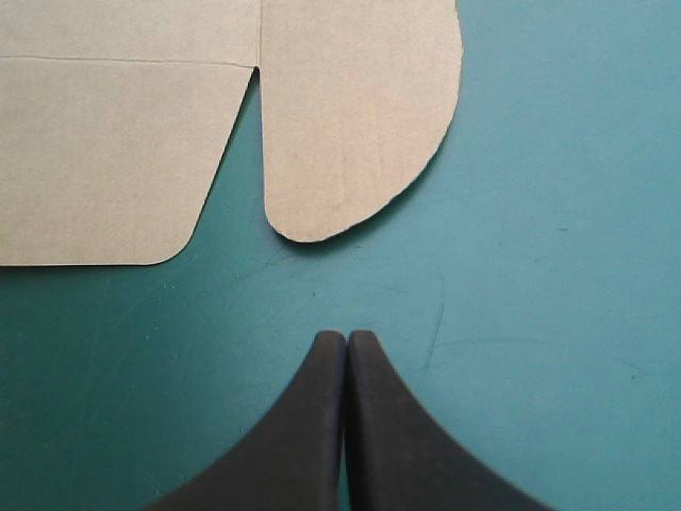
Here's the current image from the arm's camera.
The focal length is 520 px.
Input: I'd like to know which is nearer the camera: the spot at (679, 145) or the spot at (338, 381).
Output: the spot at (338, 381)
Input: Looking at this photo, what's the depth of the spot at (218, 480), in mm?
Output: 65 mm
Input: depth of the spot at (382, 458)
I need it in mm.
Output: 71 mm
